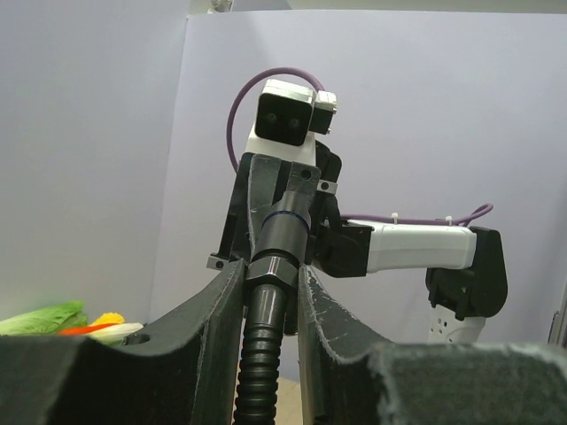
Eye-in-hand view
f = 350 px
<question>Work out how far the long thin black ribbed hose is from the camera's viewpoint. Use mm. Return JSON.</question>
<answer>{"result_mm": 113}</answer>
